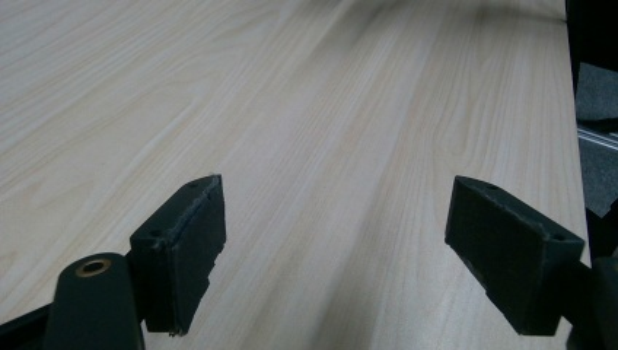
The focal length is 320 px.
### Which of these two is further from the camera: the point at (344, 336), the point at (421, 121)?
point at (421, 121)

### Find which of the point at (561, 129) and the point at (233, 317) lies farther from the camera.
point at (561, 129)

### What's the extra depth of the point at (592, 241) beyond the point at (487, 276) in inches? Leave out the unit.
7.0

